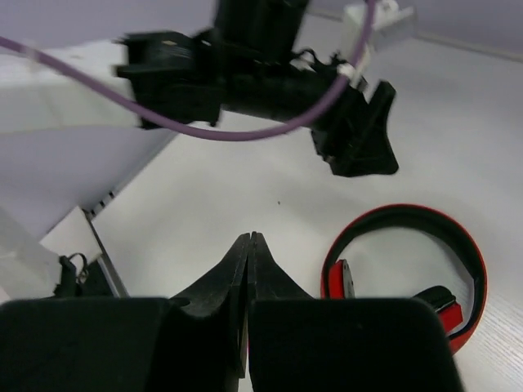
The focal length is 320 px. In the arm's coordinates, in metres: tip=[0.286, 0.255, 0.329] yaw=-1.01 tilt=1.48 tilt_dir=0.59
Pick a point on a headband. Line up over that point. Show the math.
Headband: at (409, 214)
Where the gripper would land: (357, 348)
Offset right in the image: about 0.094 m
Offset up in the image: about 0.144 m
Image right, in the arm's axes = (cos(yaw), sin(yaw)) = (cos(-1.01), sin(-1.01)) = (0.532, -0.847)
Image up, in the arm's axes = (-sin(yaw), cos(yaw)) = (0.847, 0.532)
Move = offset right * image right + offset up * image up = 0.094 * (0.532, -0.847) + 0.144 * (0.847, 0.532) = (0.172, -0.003) m
Target = tip + move = (0.286, 0.255) + (0.172, -0.003) = (0.458, 0.252) m
Distance to move = sqrt(0.172^2 + (-0.003)^2) = 0.172 m
Lined up before moving (within 0.02 m)? 0.172 >= 0.02, so no
